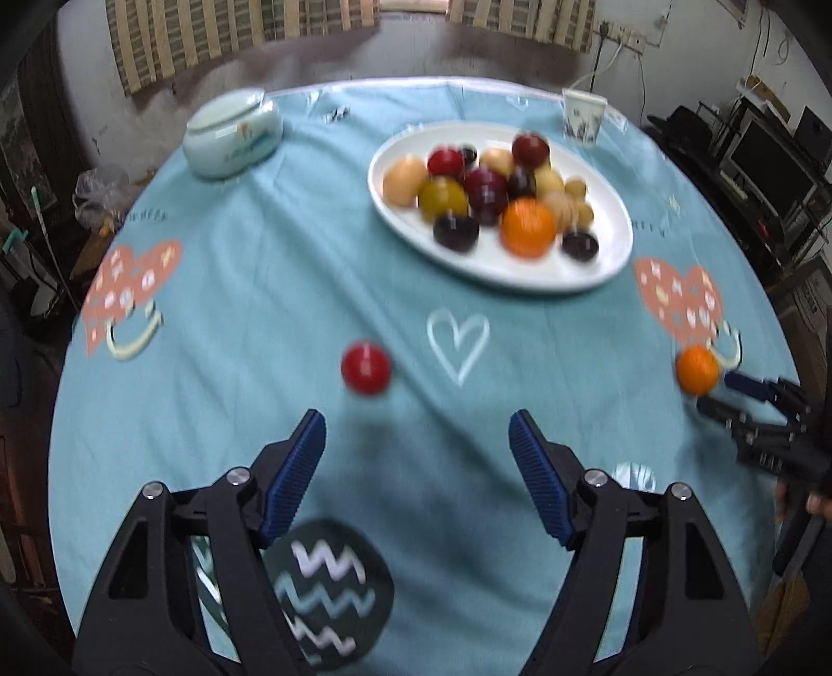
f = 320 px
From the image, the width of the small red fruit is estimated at 3.0 cm.
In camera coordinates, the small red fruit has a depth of 17.8 cm.
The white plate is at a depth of 20.0 cm.
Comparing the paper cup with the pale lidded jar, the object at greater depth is the paper cup.
